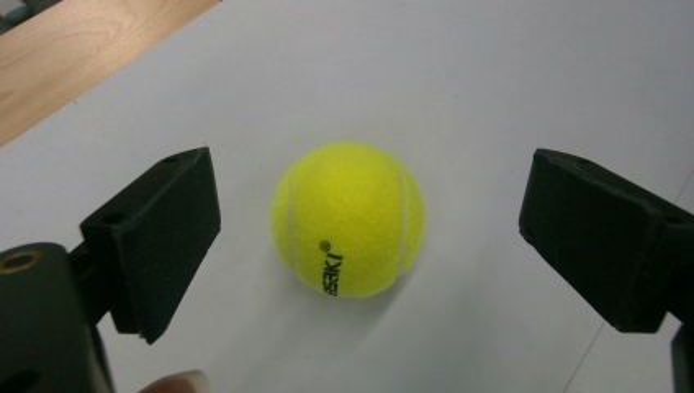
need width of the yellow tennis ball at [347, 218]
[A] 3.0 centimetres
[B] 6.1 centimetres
[B] 6.1 centimetres
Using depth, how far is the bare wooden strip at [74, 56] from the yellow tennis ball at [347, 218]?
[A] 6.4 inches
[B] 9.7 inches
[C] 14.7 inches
[B] 9.7 inches
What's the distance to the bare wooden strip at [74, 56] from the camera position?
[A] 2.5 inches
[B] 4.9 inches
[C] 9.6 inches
[C] 9.6 inches
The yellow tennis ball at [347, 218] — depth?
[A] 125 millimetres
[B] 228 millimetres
[A] 125 millimetres
